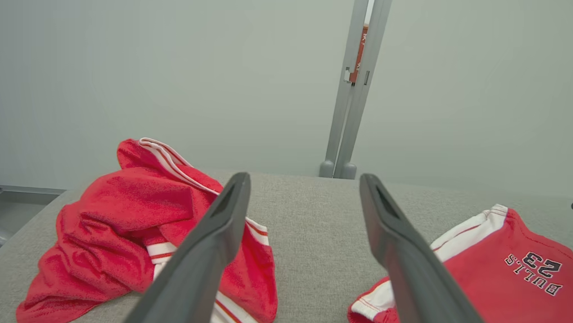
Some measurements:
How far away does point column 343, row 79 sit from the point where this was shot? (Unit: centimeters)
69.0 centimeters.
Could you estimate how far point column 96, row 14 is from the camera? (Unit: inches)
24.3 inches.
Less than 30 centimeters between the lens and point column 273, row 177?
No.
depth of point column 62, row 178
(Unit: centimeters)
82.8 centimeters.
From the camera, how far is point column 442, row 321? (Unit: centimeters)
5.5 centimeters.
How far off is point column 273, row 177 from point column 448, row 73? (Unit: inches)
21.1 inches.
